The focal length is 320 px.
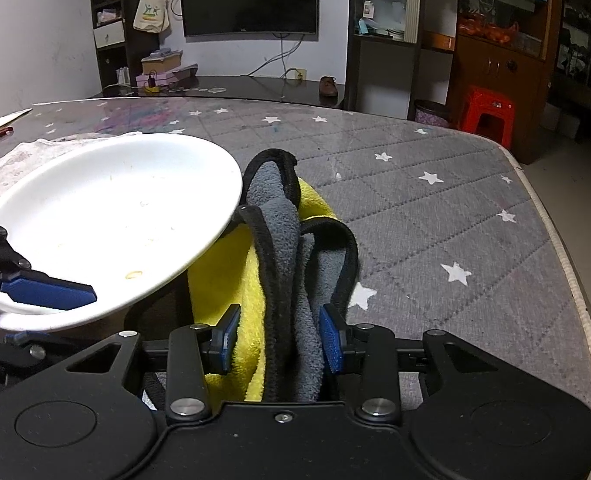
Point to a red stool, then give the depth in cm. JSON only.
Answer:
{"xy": [489, 113], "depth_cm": 153.0}

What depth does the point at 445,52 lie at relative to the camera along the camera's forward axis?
152.5cm

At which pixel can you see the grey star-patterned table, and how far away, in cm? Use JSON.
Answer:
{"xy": [436, 226], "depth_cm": 24.6}

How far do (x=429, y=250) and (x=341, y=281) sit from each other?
0.268ft

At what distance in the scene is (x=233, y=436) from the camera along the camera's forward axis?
0.049 meters

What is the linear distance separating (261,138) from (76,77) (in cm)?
253.1

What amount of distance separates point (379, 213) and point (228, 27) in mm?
2337

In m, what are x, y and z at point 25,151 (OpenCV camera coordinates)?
(-0.435, -0.140, 0.378)

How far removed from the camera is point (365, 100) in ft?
6.507

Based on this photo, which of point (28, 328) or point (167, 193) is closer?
point (28, 328)

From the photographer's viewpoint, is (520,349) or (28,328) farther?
(520,349)

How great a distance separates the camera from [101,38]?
1.872 meters

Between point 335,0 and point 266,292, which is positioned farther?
point 335,0

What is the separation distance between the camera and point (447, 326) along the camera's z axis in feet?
0.568

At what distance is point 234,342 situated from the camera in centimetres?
9.9

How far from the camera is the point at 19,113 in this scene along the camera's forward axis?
598 mm

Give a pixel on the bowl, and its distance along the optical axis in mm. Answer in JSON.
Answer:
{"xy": [110, 204], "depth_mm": 247}

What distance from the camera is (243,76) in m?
2.219

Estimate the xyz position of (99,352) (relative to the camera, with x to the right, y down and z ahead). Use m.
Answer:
(-0.051, 0.030, 0.070)

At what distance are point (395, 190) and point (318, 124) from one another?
0.173 m
